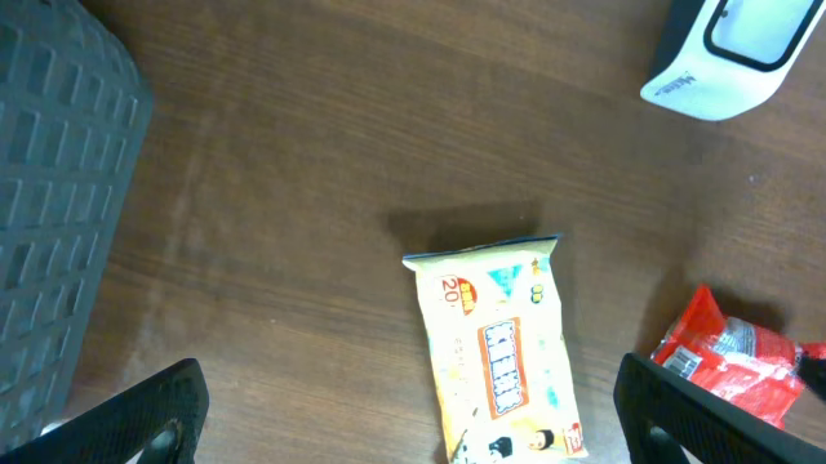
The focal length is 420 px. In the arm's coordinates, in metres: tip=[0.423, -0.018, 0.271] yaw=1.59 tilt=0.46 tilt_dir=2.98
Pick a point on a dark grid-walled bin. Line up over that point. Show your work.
Dark grid-walled bin: at (75, 96)
Going straight down, the gripper lands at: (384, 267)
Gap right in the picture ≈ -0.180 m
Gap up in the picture ≈ 0.108 m
Picture right, in the arm's axes = (cos(yaw), sin(yaw)) = (cos(1.59), sin(1.59)) = (-0.019, 1.000)
Picture up, in the arm's axes = (-sin(yaw), cos(yaw)) = (-1.000, -0.019)
Move = gap right × picture right + gap up × picture up = -0.180 × (-0.019, 1.000) + 0.108 × (-1.000, -0.019) = (-0.105, -0.182) m
New position = tip + move = (0.423, -0.018) + (-0.105, -0.182) = (0.318, -0.200) m
Length of the move = √((-0.105)² + (-0.182)²) = 0.210 m
Lined up before the move (within 0.02 m)? 0.210 ≥ 0.02, so no
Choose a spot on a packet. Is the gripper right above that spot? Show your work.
Packet: at (488, 297)
Going straight down, the gripper lands at: (384, 267)
Gap right in the picture ≈ 0.084 m
Gap up in the picture ≈ -0.021 m
Picture right, in the arm's axes = (cos(yaw), sin(yaw)) = (cos(1.59), sin(1.59)) = (-0.019, 1.000)
Picture up, in the arm's axes = (-sin(yaw), cos(yaw)) = (-1.000, -0.019)
Move = gap right × picture right + gap up × picture up = 0.084 × (-0.019, 1.000) + (-0.021) × (-1.000, -0.019) = (0.019, 0.084) m
New position = tip + move = (0.423, -0.018) + (0.019, 0.084) = (0.442, 0.066) m
Length of the move = √(0.019² + 0.084²) = 0.086 m
Lined up (within 0.02 m)? 0.086 ≥ 0.02, so no
